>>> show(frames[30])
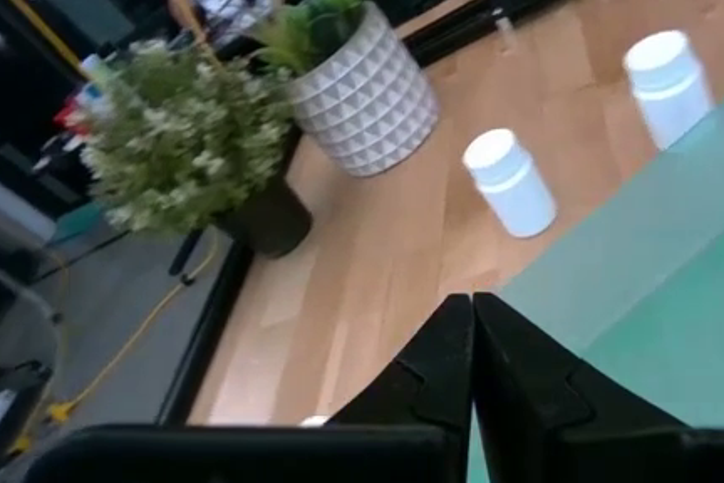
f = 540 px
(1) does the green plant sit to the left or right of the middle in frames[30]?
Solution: Left.
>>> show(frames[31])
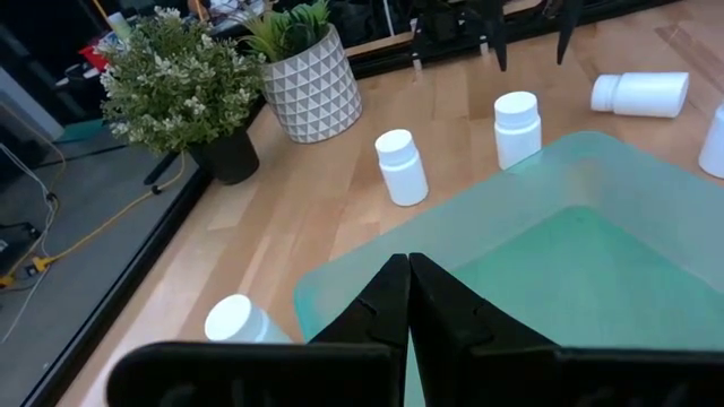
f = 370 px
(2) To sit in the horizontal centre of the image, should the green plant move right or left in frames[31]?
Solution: Right.
